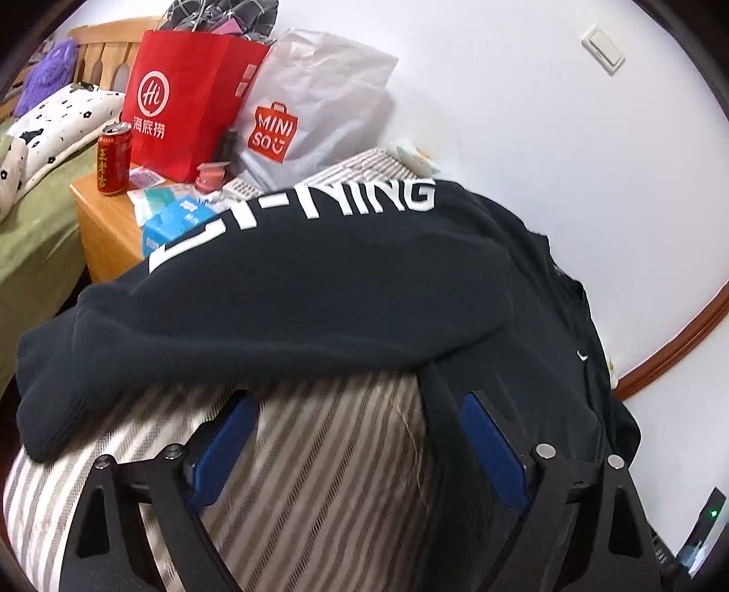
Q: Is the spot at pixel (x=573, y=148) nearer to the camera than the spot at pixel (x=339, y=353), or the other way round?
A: spot at pixel (x=339, y=353)
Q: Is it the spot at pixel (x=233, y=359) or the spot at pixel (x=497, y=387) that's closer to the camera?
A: spot at pixel (x=233, y=359)
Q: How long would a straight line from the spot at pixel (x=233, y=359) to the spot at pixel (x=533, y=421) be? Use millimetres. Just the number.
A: 234
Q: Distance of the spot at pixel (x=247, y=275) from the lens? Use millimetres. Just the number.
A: 150
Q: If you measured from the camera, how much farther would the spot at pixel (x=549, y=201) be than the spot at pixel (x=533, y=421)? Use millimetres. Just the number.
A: 229
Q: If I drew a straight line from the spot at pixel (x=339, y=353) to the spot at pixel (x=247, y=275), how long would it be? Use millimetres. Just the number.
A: 69
